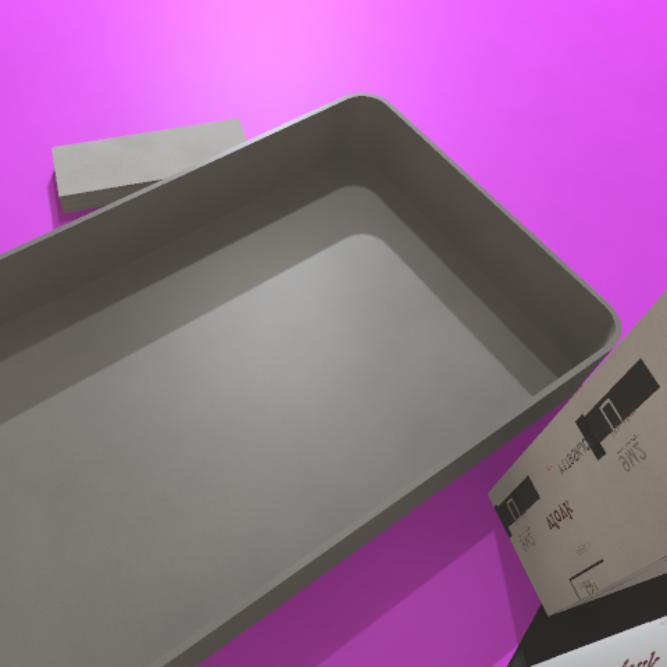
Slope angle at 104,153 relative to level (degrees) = 0°
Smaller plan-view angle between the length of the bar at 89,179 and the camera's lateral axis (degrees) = 17°
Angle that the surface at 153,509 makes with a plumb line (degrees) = 90°
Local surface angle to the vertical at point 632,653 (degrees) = 0°
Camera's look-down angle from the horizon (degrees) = 58°
